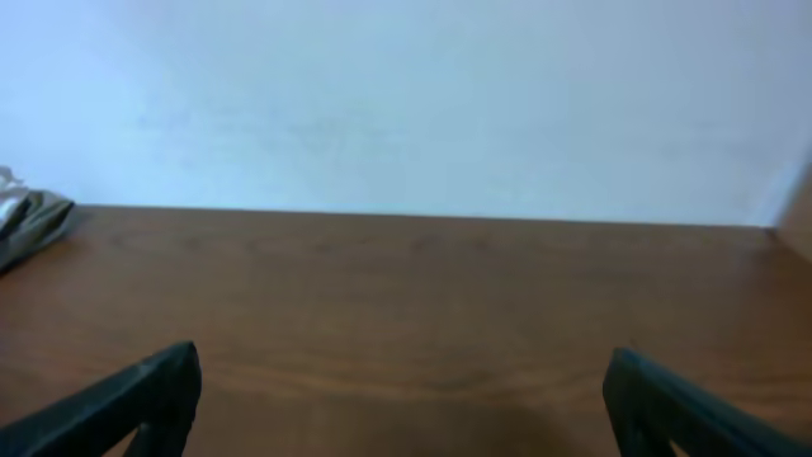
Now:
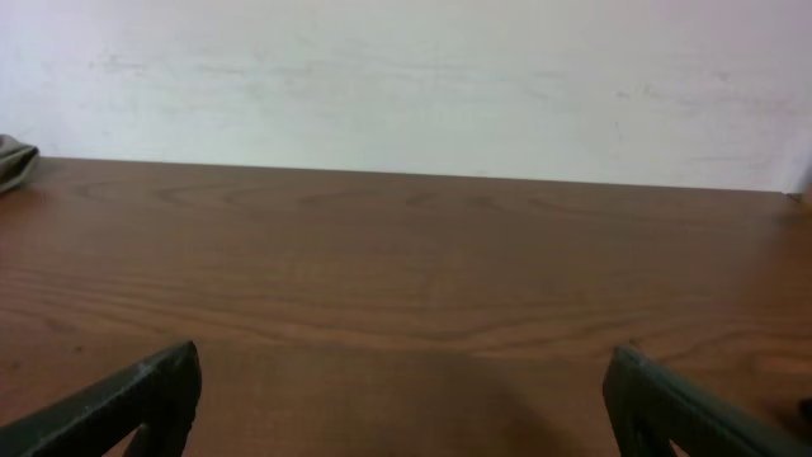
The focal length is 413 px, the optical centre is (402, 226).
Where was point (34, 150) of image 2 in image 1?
[71, 204]
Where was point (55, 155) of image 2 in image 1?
[88, 202]
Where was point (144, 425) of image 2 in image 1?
on the gripper
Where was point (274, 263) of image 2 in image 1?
[298, 314]
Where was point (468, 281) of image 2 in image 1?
[471, 328]
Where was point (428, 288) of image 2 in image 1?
[435, 337]
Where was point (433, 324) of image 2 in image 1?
[440, 373]
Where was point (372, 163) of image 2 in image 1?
[380, 205]
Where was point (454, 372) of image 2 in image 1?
[460, 419]
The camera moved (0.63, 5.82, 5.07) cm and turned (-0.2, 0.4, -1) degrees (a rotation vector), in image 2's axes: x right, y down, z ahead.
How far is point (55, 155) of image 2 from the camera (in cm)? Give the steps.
Same point in image 1: (88, 202)
Lens distortion: small
Corrected for the turn = (88, 202) rotated by (0.2, -0.4, 1) degrees = (84, 195)
Parallax in y = 195 - 155 = 40 px
Pixels from centre = 195 - 226 = -31 px
Depth = (focal length * move down - pixels from centre * move ahead) / parallax = (413 * 5.82 - (-31) * 5.07) / 40 = (2403.66 - (-157.17)) / 40 = 2560.83 / 40 = 64.0 cm
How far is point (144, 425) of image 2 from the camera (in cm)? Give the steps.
Same point in image 1: it moves with the camera, so can't triangulate
Depth by eye ≈ 8.0 cm
